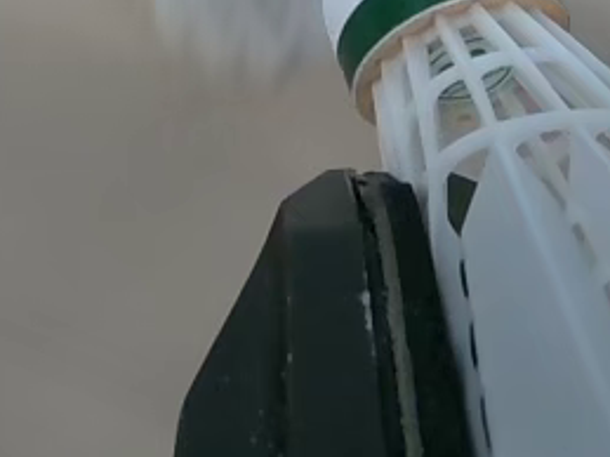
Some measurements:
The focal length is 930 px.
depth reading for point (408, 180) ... 0.083 m
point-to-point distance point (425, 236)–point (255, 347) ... 0.017 m
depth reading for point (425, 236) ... 0.074 m
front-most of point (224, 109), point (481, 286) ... point (481, 286)
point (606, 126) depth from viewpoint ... 0.080 m
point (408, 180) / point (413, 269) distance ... 0.014 m
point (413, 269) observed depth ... 0.071 m
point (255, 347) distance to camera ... 0.068 m
